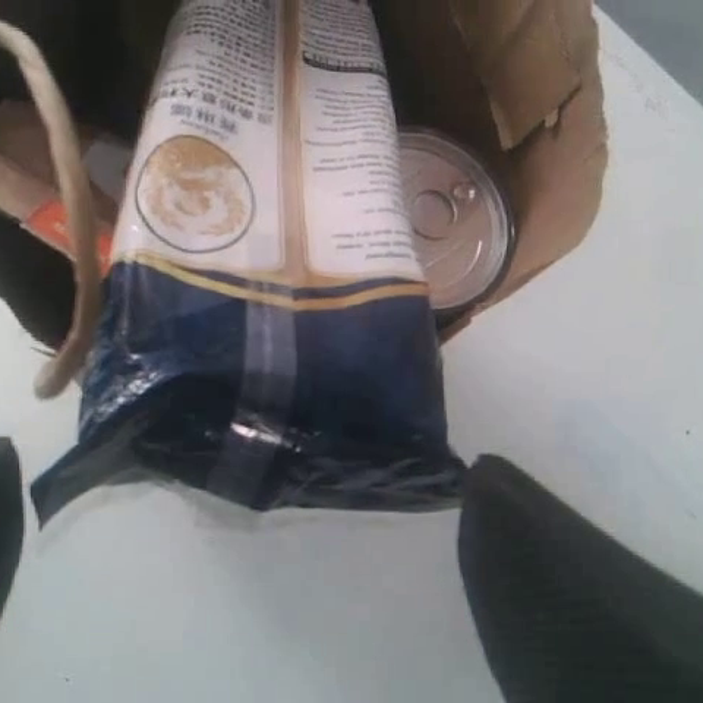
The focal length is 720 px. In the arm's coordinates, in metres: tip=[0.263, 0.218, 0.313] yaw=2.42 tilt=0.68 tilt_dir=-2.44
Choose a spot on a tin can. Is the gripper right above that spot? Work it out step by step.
Tin can: at (451, 220)
Spot straight below the gripper: (173, 540)
Offset right in the image ~ 0.065 m
Offset up in the image ~ 0.084 m
Image right, in the arm's axes = (cos(yaw), sin(yaw)) = (cos(2.42), sin(2.42)) = (-0.751, 0.661)
Image up, in the arm's axes = (-sin(yaw), cos(yaw)) = (-0.661, -0.751)
Move = offset right * image right + offset up * image up = 0.065 * (-0.751, 0.661) + 0.084 * (-0.661, -0.751) = (-0.104, -0.020) m
New position = tip + move = (0.263, 0.218) + (-0.104, -0.020) = (0.159, 0.198) m
Distance to move = sqrt((-0.104)**2 + (-0.020)**2) = 0.106 m
Lined up (within 0.02 m)? 0.106 >= 0.02, so no
